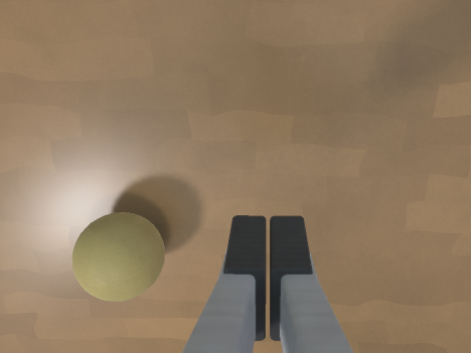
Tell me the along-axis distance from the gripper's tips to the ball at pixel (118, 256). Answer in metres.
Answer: About 0.042 m.
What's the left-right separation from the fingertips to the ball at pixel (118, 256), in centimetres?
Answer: Left: 6.6 cm.
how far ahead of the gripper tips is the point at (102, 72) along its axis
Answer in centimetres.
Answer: About 8.5 cm.
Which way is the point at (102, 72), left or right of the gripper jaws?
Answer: Left.
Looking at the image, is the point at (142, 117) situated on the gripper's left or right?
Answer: Left.
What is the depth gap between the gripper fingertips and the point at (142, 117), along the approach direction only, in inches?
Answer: About 3.3 in.
